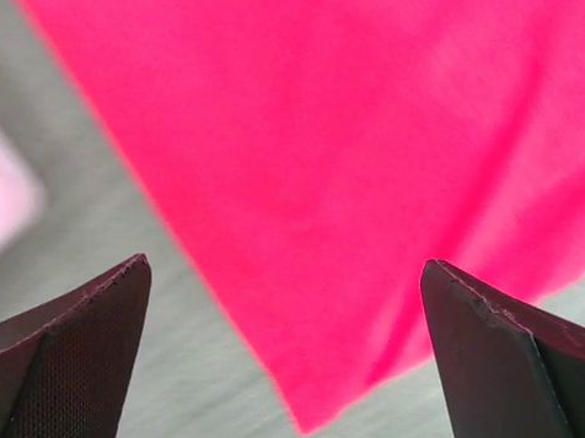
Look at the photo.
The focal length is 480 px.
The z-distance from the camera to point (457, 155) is 20.8 cm.
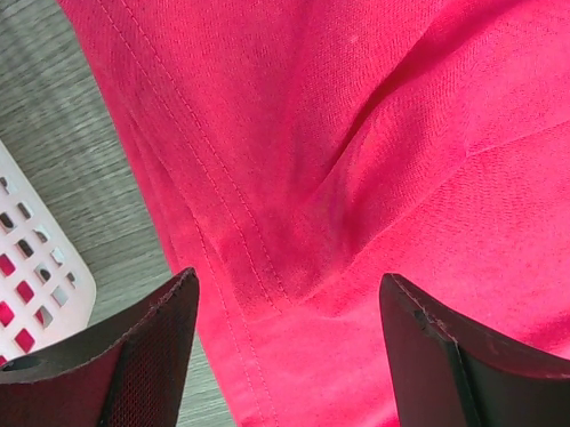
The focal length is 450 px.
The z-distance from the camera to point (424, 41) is 14.0 cm.
